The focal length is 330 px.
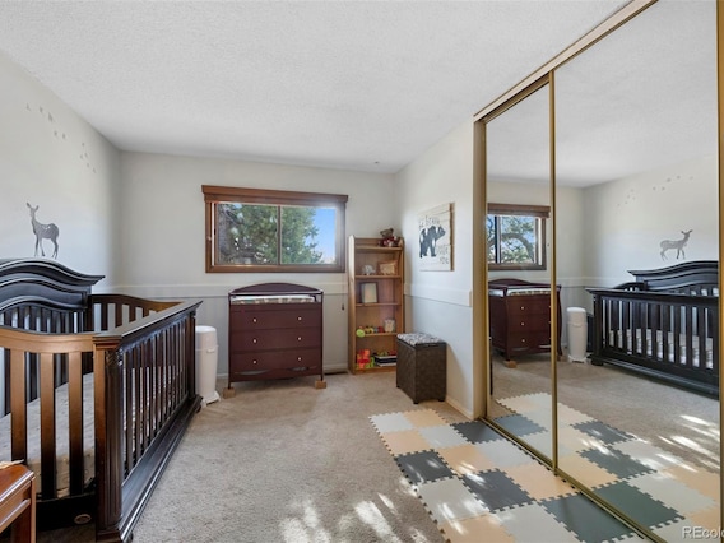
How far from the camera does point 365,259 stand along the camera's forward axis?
4146mm

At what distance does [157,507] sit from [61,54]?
253 cm

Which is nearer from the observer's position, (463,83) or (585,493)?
(585,493)

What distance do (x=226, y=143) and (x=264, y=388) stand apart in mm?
2457

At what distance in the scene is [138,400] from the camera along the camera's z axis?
174 cm

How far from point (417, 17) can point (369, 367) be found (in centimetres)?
327

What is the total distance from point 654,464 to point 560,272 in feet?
3.40

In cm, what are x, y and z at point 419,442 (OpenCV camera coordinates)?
(40, 119, 233)

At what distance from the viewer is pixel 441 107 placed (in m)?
2.56

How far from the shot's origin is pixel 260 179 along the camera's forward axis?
380 cm

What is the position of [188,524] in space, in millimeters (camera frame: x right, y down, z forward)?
(-825, 1197, 1564)

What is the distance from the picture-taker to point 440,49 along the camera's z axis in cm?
186

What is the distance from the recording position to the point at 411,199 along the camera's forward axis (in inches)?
150

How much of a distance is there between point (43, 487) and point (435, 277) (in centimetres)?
295

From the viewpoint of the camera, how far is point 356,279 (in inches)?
152

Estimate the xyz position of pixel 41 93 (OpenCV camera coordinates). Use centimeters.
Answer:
(-213, -118, 218)

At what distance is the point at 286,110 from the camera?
2.56m

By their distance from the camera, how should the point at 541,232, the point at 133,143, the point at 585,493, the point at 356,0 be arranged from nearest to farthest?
the point at 356,0 < the point at 585,493 < the point at 541,232 < the point at 133,143

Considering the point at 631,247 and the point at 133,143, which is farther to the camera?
the point at 133,143

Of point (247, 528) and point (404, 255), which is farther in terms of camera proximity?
point (404, 255)

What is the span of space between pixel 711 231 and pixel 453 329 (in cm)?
189

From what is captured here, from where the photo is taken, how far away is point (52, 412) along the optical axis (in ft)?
4.49

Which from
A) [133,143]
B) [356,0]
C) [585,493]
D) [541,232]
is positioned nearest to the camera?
[356,0]
